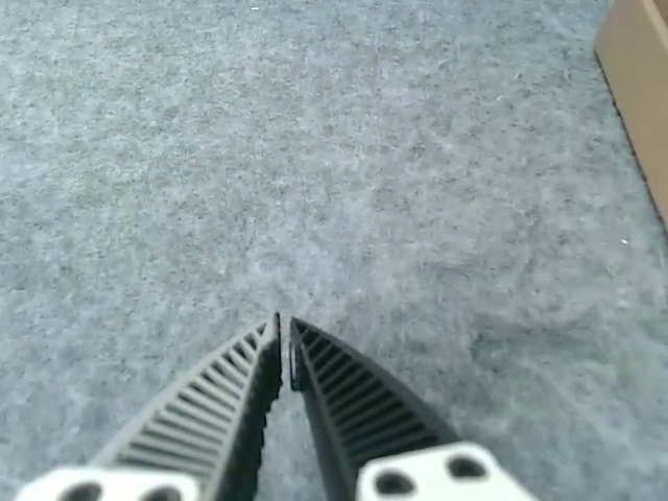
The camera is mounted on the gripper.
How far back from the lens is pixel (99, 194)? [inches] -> 8 in
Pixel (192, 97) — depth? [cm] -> 21 cm
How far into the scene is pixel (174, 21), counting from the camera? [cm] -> 23 cm
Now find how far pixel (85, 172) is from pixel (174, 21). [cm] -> 9 cm
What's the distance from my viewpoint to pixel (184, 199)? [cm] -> 19 cm
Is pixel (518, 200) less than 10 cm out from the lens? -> no
